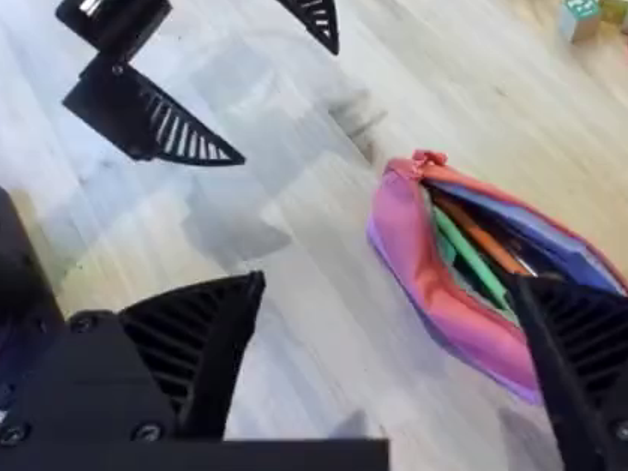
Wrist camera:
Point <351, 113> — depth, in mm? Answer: 526 millimeters
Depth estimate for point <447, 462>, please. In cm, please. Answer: 38.4 centimeters
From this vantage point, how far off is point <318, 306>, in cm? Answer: 45.1 centimeters
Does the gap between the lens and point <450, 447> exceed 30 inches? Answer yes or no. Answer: no
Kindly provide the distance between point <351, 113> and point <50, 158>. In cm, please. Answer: 29.2 centimeters
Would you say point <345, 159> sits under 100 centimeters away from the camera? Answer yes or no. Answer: yes
